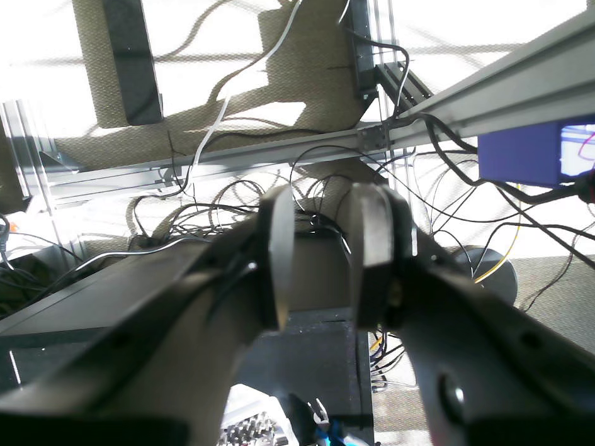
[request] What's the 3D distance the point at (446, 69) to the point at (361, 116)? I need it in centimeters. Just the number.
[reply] 21.8
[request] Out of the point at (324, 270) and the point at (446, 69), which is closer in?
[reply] point at (324, 270)
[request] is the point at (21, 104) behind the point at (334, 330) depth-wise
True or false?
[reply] True
